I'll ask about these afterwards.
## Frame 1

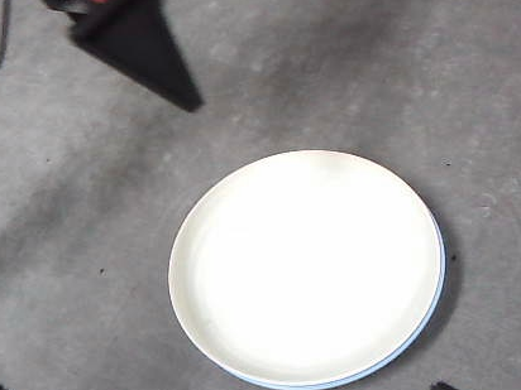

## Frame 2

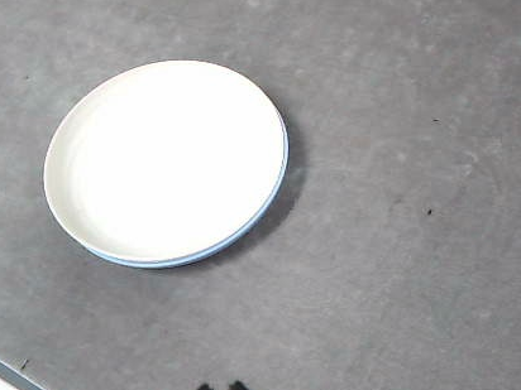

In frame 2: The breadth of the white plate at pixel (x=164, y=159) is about 20.2 cm.
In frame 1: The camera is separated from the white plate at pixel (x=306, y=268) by 45.1 cm.
